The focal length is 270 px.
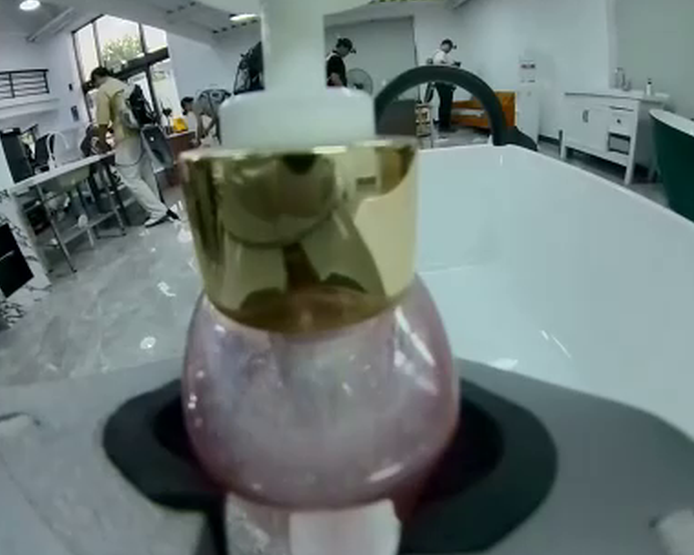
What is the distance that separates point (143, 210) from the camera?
8.937 ft

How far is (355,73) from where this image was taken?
15.175ft

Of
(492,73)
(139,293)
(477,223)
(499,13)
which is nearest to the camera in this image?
(477,223)

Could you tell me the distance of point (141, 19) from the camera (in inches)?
90.80

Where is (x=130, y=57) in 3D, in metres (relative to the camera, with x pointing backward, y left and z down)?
(-4.229, 5.422, -5.164)

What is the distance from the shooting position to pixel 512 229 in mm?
988

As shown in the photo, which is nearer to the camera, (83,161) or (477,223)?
(477,223)

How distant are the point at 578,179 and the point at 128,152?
9.858 feet

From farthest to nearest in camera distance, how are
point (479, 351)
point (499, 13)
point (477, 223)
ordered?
point (499, 13) > point (477, 223) > point (479, 351)

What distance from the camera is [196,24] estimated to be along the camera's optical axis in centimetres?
345.7

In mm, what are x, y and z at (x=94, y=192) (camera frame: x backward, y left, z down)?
(-2243, 2783, -788)

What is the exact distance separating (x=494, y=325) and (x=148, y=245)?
2.37 metres

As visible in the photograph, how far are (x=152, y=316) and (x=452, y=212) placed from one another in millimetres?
1494

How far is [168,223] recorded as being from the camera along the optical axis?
7.455ft

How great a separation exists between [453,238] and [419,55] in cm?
563.9

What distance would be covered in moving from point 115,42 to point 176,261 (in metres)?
7.38

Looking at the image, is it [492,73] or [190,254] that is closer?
[190,254]

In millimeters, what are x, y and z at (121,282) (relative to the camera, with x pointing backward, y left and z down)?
(-1529, 1481, 100)

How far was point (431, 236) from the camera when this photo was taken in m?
1.10

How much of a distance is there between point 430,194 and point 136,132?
8.345ft

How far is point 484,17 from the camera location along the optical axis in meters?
3.39

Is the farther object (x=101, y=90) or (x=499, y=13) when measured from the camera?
(x=499, y=13)

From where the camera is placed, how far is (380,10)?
3.96m
